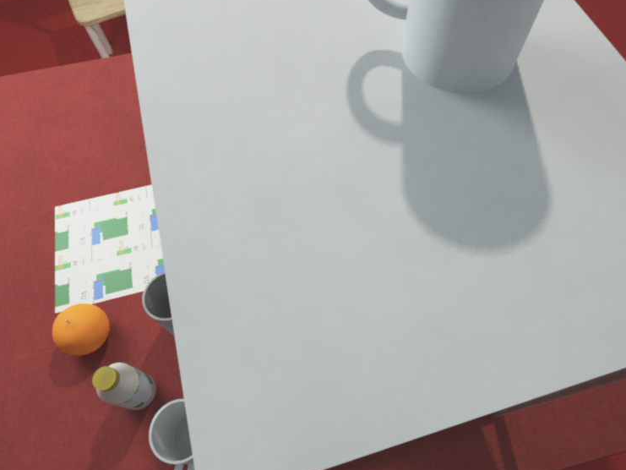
- Find the distance between pixel (278, 250) and the camera. Report lengths in centimeters.
- about 24.4 centimeters
- How far does pixel (72, 162) lie from the point of view of this shot? Report lengths in centimeters.
- about 90.7 centimeters
- Need depth of the bottle at (124, 386) from the camera. Report lengths in centimeters.
- about 62.1 centimeters
